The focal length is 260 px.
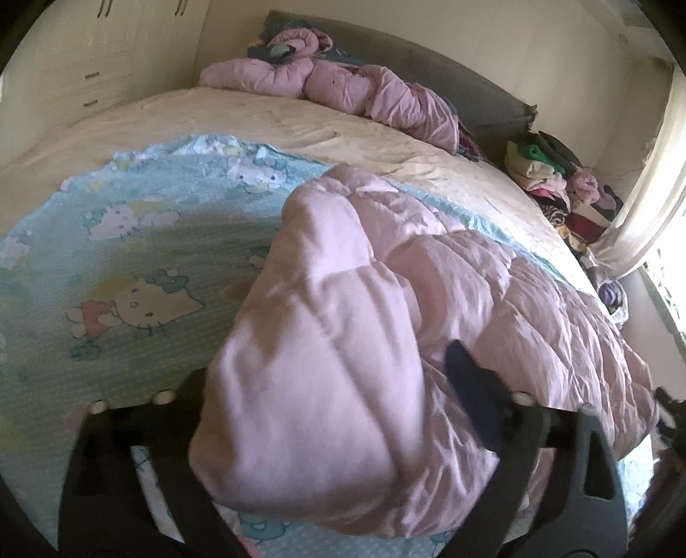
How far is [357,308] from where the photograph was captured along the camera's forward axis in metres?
0.098

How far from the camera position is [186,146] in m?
0.385

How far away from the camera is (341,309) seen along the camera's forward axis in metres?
0.095

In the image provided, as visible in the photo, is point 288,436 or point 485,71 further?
point 485,71

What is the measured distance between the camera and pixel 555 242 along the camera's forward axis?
75.2cm

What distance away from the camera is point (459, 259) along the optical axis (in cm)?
15.1

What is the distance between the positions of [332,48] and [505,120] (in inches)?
51.19

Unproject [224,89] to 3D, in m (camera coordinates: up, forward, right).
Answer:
(0.873, 0.942, -0.564)

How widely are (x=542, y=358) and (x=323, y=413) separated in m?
0.119

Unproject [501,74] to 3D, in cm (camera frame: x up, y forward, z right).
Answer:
(156.3, 134.0, 125.4)

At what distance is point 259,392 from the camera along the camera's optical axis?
0.224 ft

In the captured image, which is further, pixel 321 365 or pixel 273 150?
pixel 273 150

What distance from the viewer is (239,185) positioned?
1.109ft

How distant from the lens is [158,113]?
543 mm

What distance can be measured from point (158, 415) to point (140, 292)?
0.583ft

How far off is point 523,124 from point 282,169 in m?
2.009

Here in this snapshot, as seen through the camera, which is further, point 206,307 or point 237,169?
point 237,169

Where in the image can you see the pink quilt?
(326, 386)
